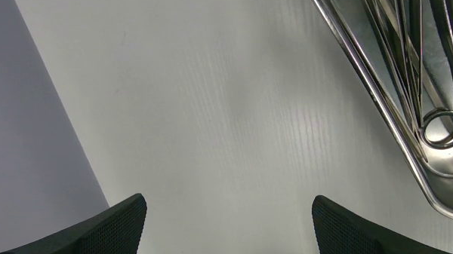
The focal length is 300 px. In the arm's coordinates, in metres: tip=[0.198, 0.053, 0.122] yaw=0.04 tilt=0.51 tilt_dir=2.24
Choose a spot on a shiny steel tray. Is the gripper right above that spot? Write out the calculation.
Shiny steel tray: at (441, 174)
Spot straight below the gripper: (272, 129)
Offset right in the picture ≈ 0.128 m
Offset up in the picture ≈ -0.018 m
Picture right, in the arm's axes = (cos(yaw), sin(yaw)) = (cos(0.04), sin(0.04)) = (0.999, 0.040)
Picture up, in the arm's axes = (-sin(yaw), cos(yaw)) = (-0.040, 0.999)
Move = offset right · picture right + offset up · picture up = 0.128 · (0.999, 0.040) + (-0.018) · (-0.040, 0.999) = (0.129, -0.013) m
Target = tip + move = (0.198, 0.053) + (0.129, -0.013) = (0.327, 0.040) m
Length of the move = √(0.129² + (-0.013)²) = 0.130 m
Lined up (within 0.02 m)? 0.130 ≥ 0.02, so no
